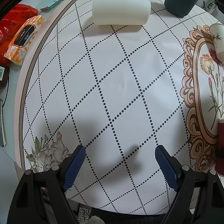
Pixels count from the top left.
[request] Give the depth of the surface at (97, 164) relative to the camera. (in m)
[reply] 0.190 m
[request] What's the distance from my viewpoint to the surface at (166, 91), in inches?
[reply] 7.0 in
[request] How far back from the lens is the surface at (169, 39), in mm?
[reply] 173 mm
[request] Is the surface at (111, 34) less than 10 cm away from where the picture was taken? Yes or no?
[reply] no
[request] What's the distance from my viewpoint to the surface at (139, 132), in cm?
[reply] 18.3 cm
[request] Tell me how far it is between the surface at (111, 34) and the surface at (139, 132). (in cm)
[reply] 21.5 cm
